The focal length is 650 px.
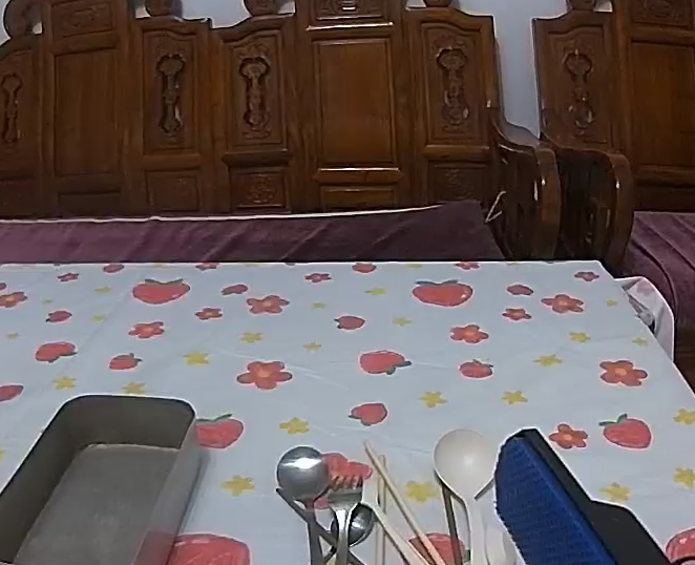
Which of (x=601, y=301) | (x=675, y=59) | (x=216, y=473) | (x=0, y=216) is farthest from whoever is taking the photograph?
(x=0, y=216)

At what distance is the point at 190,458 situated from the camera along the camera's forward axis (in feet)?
1.600

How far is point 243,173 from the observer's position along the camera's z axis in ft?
5.120

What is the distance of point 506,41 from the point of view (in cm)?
150.9

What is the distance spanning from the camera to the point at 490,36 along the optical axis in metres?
1.471

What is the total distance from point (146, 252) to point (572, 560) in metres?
1.325

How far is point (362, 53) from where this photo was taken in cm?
150.1

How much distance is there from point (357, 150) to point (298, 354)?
3.014 ft

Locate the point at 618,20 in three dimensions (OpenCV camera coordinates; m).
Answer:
(0.702, -0.633, 1.425)

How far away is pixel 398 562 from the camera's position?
43.0 centimetres

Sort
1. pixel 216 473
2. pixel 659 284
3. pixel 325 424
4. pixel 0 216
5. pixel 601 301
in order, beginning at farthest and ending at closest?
pixel 0 216 → pixel 659 284 → pixel 601 301 → pixel 325 424 → pixel 216 473

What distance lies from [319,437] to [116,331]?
331 millimetres

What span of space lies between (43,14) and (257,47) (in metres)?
0.622

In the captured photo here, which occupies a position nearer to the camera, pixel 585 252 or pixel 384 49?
pixel 585 252

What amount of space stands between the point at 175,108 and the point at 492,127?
781 mm

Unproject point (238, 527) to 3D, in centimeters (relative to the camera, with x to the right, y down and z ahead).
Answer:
(-7.7, 18.7, 46.2)

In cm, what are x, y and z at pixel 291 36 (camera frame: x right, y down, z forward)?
(-12.5, -60.4, 150.8)

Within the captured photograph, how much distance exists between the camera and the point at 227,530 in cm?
45.9

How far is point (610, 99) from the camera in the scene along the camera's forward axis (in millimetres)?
1471

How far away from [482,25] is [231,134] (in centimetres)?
68.0

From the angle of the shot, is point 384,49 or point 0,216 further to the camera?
point 0,216

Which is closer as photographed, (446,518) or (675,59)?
(446,518)

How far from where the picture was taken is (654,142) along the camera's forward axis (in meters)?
1.475
